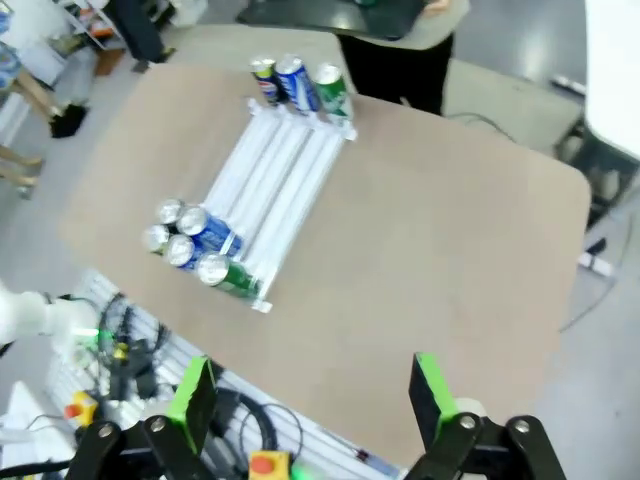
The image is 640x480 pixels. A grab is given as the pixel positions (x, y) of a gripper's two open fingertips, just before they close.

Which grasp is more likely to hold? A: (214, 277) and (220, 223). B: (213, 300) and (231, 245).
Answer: B

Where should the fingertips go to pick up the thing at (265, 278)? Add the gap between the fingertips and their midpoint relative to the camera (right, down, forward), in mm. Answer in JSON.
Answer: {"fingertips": [[212, 294], [231, 252]], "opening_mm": 70, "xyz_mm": [-151, 37, 538]}

